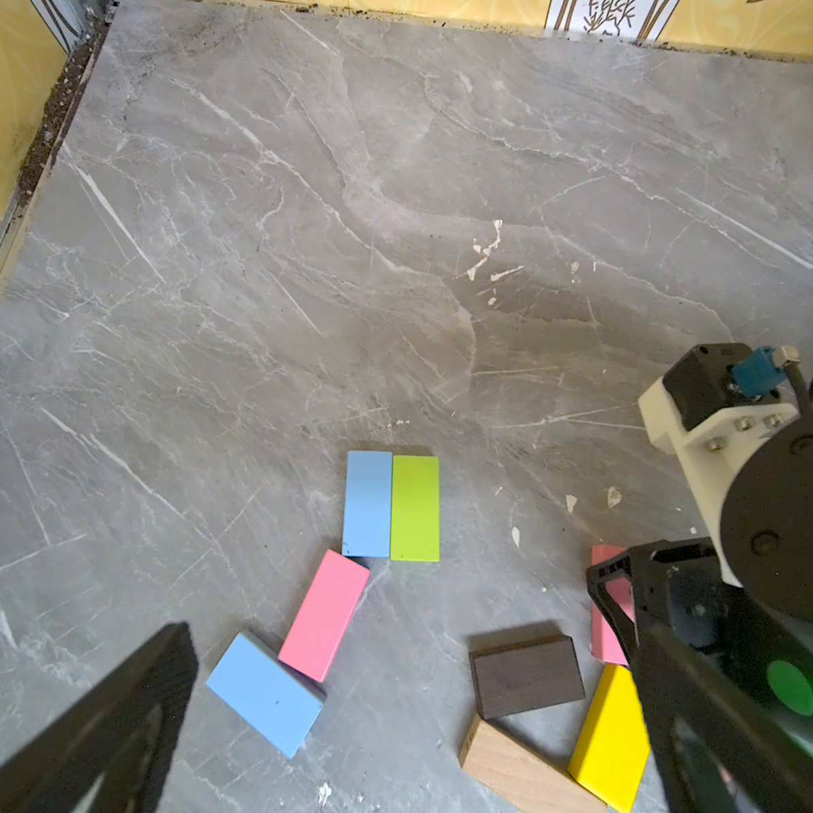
Prompt: In what sideways direction, relative to this photo, does the light blue block at pixel <274, 698> have to be moved to line up with the gripper?
(1) left (2) right
Response: (2) right

Prompt: Keeping the camera still, which direction would the yellow block at pixel <612, 749> have to move to be centred left-to-right in the image? Choose left or right.
(1) left (2) right
Response: (1) left

Prompt: The green block at pixel <413, 526> remains still. In the picture, must the light blue block at pixel <274, 698> travel down or up to get to it?
(1) up (2) down
Response: (1) up

Prompt: If the light blue block at pixel <274, 698> stays put, which way does the green block at pixel <413, 526> go to reach it, right or left?
(1) right (2) left
Response: (2) left

Prompt: Which way must the pink block at pixel <341, 577> move to reach the yellow block at pixel <612, 749>, left or right?
(1) right (2) left
Response: (1) right

